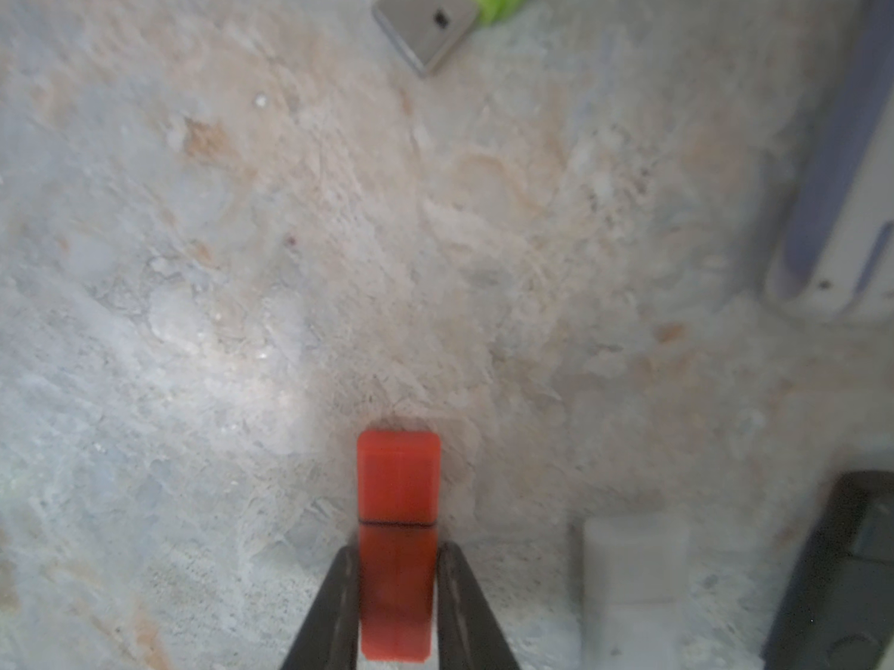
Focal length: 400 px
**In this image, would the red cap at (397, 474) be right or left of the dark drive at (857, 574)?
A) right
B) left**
B

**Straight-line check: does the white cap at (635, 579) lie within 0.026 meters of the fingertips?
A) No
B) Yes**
A

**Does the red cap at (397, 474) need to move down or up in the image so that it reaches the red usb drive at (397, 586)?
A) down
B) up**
A

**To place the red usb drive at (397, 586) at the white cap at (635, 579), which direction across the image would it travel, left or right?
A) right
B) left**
A

